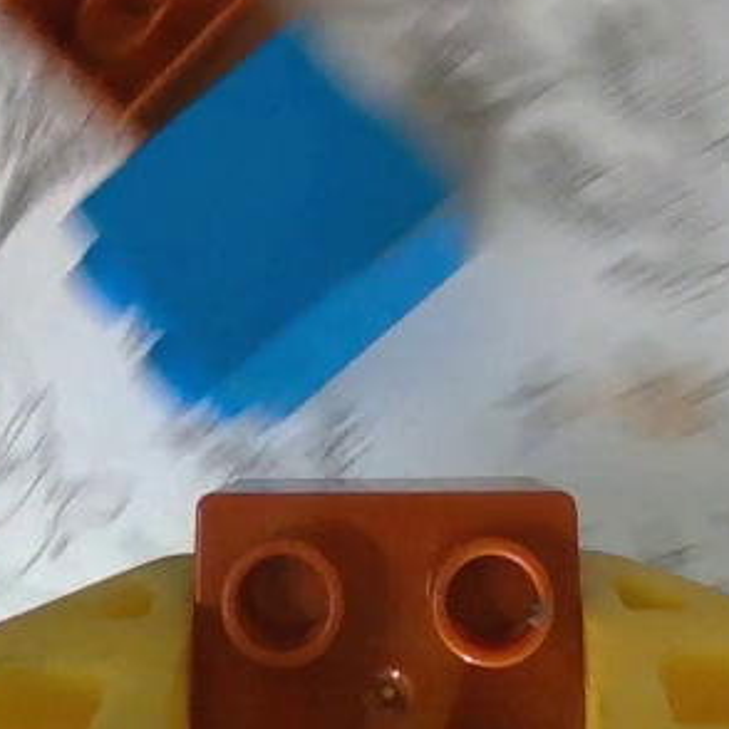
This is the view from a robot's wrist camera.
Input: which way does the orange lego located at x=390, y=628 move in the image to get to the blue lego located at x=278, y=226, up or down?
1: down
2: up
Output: 2
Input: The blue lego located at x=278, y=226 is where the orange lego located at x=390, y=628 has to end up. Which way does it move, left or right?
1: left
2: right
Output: 1
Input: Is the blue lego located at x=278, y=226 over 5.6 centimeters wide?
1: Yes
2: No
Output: 2
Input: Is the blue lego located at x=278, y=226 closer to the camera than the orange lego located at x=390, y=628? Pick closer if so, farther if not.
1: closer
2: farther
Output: 2
